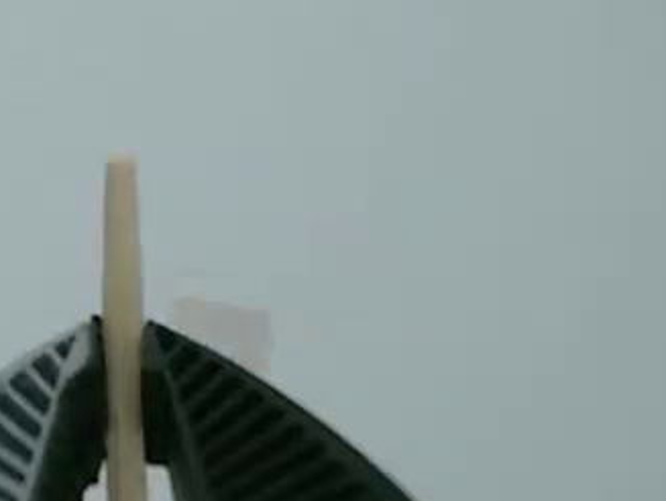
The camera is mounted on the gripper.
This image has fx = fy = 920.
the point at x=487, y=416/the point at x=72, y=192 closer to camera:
the point at x=72, y=192
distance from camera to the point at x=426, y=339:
497 mm
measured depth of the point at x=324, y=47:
468 mm
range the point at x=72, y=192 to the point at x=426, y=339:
200 mm
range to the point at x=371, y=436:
488 mm
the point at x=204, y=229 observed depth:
450 mm
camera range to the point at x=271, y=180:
462 mm
